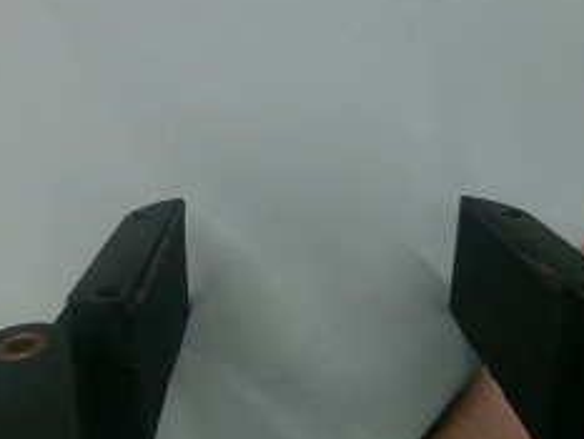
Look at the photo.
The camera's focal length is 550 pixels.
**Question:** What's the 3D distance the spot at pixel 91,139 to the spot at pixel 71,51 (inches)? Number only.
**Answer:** 1.5

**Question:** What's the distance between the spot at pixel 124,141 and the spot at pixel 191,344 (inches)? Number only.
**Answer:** 1.8

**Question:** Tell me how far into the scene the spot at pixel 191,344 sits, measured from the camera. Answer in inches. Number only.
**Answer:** 3.6

